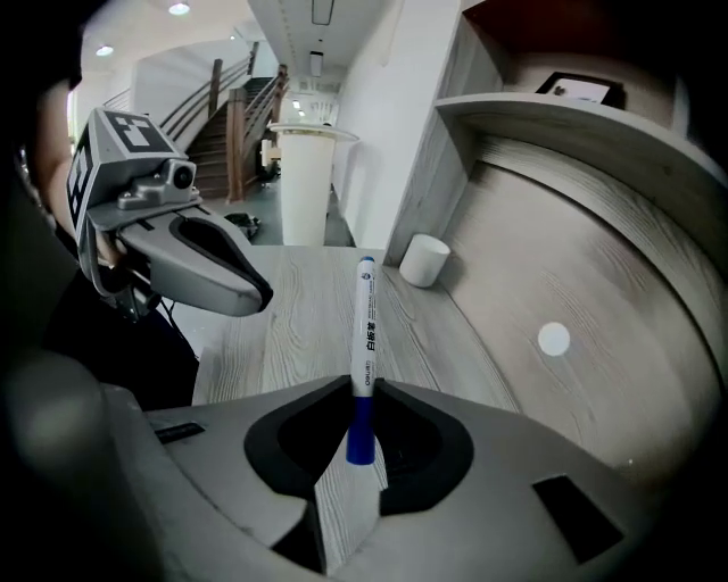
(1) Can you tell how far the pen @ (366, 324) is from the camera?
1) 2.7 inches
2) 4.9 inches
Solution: 2
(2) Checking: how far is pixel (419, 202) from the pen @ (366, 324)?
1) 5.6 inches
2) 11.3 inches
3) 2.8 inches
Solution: 2
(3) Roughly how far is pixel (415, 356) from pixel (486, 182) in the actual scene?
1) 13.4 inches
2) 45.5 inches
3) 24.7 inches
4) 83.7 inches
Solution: 1
